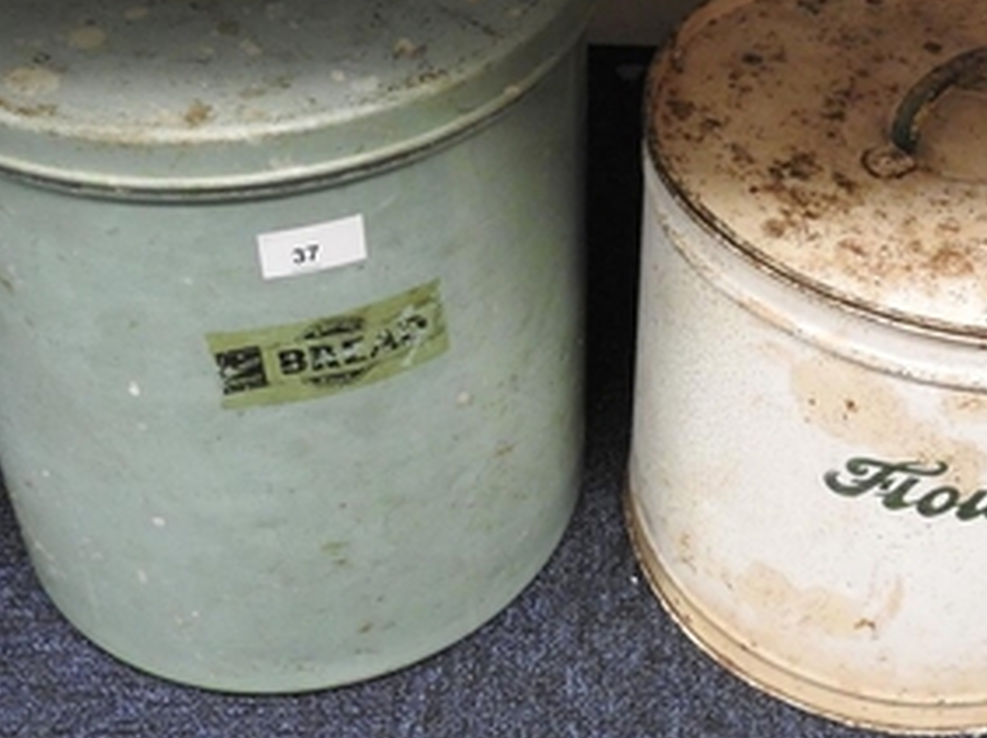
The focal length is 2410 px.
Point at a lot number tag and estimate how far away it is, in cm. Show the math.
Position in the image: (313, 250)
Endpoints: (260, 260), (365, 239)
Span in pixels = √((365 − 260)² + (260 − 239)²) = 107 px
Physical span ≈ 4.3 cm
Distance = focal length × physical span ÷ span in pixels = 2410 × 4.3 ÷ 107 = 96.9 cm
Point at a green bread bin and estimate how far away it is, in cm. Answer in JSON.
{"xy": [257, 201], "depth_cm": 94.6}
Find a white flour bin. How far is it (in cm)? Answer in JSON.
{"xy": [943, 323], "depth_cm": 97.5}
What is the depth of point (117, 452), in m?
1.04
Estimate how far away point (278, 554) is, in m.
1.08
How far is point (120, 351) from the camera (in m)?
0.99
